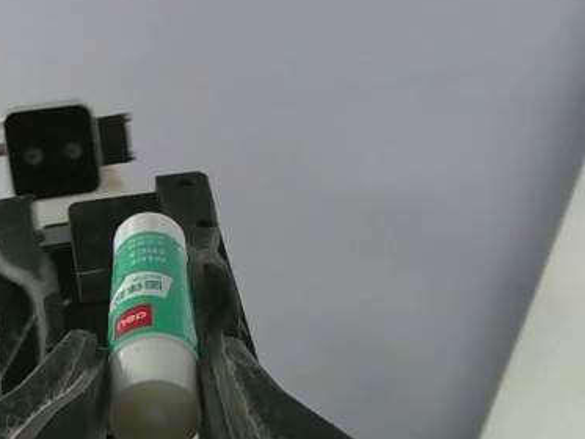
the point at (x=577, y=39) depth value - 67.4 cm
deeper object, the point at (x=149, y=237) vs the point at (x=513, y=317) - The point at (x=513, y=317)
distance from camera to the point at (x=283, y=49) - 65.0 cm
the point at (x=508, y=372) → the point at (x=72, y=148) length - 51.4 cm
Distance (the point at (x=149, y=237), the point at (x=513, y=317)) - 61.2 cm
